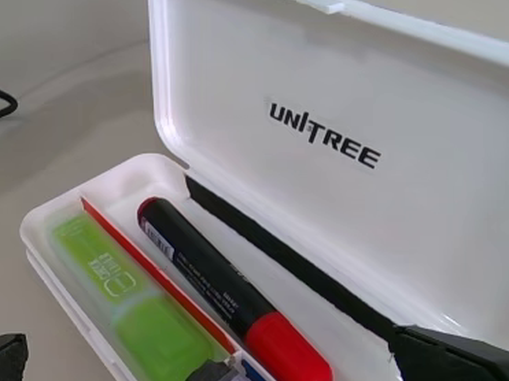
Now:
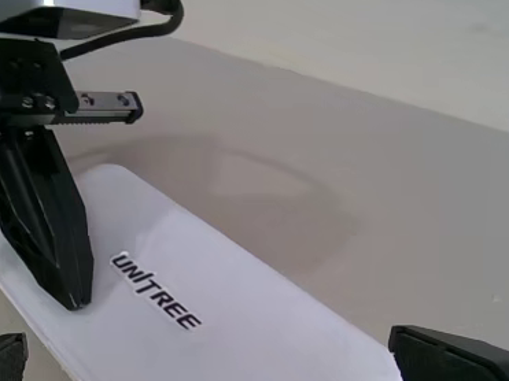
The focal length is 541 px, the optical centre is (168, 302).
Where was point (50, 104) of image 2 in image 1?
moved
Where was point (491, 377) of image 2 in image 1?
on the gripper
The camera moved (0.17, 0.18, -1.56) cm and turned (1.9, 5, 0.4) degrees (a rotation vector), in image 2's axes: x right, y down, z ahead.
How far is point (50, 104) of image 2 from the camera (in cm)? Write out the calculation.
In image 1: it moved, so can't triangulate
Depth ≈ 20.9 cm
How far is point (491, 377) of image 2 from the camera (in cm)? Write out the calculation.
In image 1: it moves with the camera, so can't triangulate
Depth ≈ 7.3 cm
